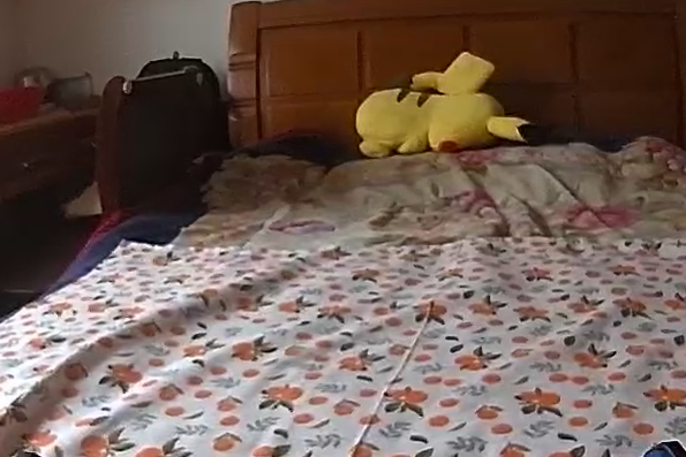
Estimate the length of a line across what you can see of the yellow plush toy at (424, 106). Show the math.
Physical size ≈ 38.5 cm
Edges: (355, 117), (492, 96)
Size in pixels = √((492 − 355)² + (117 − 96)²) = 139 px
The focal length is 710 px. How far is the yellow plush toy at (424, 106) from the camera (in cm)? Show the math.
Distance = focal length × physical size ÷ size in pixels = 710 × 38.5 ÷ 139 = 196.7 cm
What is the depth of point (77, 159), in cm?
210.8
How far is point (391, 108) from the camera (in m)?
1.95
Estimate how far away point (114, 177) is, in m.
1.54
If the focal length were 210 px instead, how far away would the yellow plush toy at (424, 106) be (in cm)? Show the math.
Distance = focal length × physical size ÷ size in pixels = 210 × 38.5 ÷ 139 = 58.2 cm
